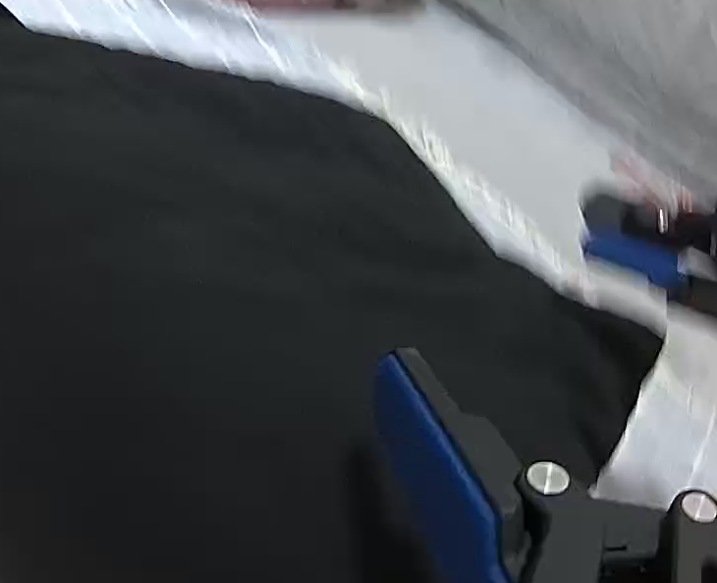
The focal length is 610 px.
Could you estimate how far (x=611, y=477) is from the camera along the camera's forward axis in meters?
0.351

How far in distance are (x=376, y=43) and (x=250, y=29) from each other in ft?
0.923

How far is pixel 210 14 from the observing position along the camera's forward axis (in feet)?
2.122

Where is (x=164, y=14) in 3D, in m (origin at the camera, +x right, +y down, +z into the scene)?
(-0.202, -0.305, 0.591)

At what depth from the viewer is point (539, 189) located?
70.1 cm

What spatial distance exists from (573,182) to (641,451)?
50.7 centimetres

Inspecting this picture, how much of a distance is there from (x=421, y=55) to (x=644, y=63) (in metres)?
0.567

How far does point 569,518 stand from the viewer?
0.265ft

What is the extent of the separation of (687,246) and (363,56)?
60.1cm

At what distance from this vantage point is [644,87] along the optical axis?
1.161m

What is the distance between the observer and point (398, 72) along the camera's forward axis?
801mm

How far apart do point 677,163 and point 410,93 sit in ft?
2.508

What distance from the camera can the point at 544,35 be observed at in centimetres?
124.8

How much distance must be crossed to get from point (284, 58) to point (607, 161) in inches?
27.30

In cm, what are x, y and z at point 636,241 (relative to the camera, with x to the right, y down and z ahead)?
(15.5, -2.1, 30.7)

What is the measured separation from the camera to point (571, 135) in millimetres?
1055

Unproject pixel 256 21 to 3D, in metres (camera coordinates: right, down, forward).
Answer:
(-0.113, -0.331, 0.687)

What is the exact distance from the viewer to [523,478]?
0.296 feet
